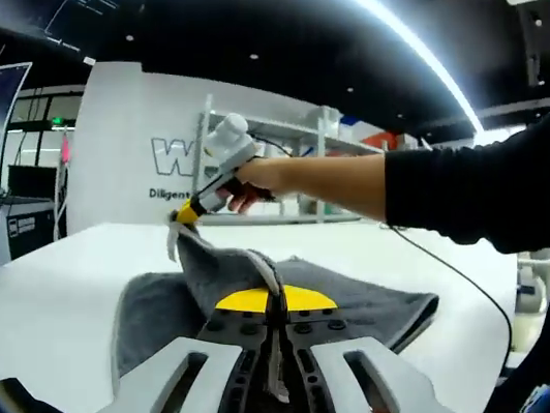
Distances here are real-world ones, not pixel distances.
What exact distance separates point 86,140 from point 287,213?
2797mm

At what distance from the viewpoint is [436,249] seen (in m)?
0.557

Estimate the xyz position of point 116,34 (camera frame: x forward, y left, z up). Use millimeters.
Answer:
(1422, 1859, 1940)

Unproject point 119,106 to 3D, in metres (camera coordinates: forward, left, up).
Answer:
(2.036, 1.969, 1.220)

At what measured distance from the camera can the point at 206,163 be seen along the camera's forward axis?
7.034 ft

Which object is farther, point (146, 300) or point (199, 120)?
point (199, 120)

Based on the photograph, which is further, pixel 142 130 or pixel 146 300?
pixel 142 130

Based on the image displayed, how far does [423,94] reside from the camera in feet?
9.338

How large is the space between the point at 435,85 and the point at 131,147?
4.648m

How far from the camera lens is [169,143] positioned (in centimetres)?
246.5

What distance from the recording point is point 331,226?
126.5 cm

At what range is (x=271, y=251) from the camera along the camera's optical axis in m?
0.633

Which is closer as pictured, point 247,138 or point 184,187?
point 247,138

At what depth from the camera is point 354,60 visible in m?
2.326

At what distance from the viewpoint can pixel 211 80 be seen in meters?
2.677

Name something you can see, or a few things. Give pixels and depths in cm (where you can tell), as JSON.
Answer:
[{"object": "white table", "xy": [51, 294]}, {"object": "dark grey towel", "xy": [352, 310], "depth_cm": 25.5}]

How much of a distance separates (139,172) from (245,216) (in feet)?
4.697

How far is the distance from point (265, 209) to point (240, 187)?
93.68 inches
